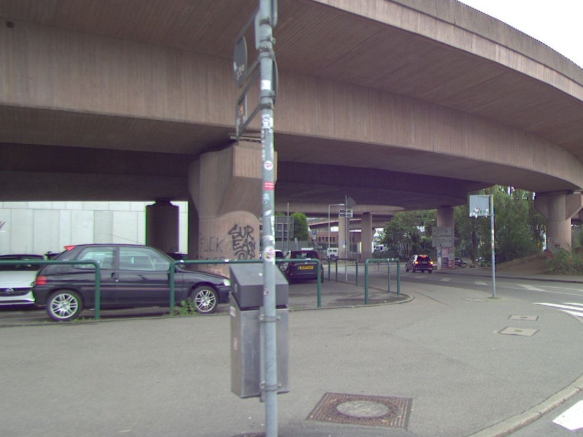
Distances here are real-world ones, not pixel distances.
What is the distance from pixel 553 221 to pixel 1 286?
3874 cm

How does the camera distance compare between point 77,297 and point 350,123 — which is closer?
point 77,297

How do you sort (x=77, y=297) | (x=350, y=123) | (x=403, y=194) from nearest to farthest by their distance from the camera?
(x=77, y=297) → (x=350, y=123) → (x=403, y=194)

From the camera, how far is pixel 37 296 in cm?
986

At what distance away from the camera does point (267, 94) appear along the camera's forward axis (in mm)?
3614

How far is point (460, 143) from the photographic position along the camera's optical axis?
2256cm

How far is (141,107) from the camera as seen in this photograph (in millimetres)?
15038

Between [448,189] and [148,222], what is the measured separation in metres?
25.4

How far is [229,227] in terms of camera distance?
17.2 meters

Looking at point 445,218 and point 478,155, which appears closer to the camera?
point 478,155

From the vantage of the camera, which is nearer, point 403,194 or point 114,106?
point 114,106

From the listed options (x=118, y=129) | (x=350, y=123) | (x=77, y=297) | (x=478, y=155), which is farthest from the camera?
(x=478, y=155)

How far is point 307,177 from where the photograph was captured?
31629 mm

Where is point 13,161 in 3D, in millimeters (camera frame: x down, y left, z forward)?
(-2248, 11256, 23664)

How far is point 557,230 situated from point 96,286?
3934 centimetres

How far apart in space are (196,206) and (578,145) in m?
27.0

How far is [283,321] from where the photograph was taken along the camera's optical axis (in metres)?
8.91

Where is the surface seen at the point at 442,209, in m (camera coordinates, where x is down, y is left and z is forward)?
(-0.97, -17.48, 59.47)

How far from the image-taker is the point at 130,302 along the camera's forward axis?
10.3 meters

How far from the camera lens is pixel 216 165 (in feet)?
56.9

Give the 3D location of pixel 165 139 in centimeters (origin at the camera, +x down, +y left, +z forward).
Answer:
(-241, 392, 1767)

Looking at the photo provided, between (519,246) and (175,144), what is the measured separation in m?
50.4

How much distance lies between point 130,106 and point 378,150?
987cm
